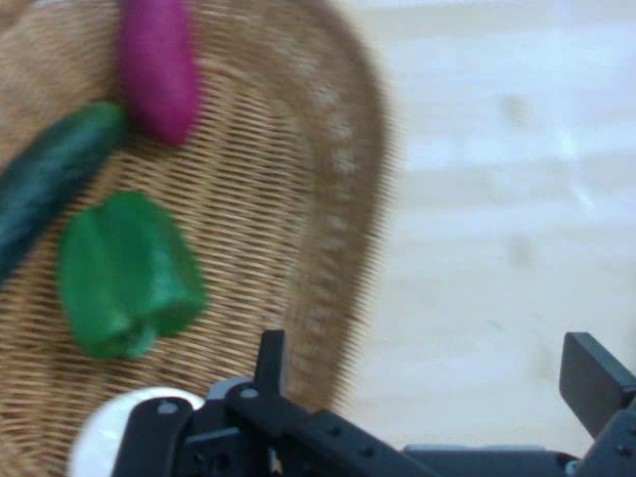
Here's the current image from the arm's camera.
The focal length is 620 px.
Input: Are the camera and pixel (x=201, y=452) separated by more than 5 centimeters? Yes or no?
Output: Yes
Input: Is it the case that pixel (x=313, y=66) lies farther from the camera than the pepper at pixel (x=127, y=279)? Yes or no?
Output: Yes
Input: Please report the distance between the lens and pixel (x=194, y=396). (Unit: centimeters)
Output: About 35.7 centimeters
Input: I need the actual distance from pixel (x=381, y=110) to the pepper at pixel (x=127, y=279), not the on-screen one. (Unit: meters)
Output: About 0.169 meters
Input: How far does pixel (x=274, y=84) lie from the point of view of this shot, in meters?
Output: About 0.395 meters
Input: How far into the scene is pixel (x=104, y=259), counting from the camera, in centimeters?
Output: About 31.3 centimeters
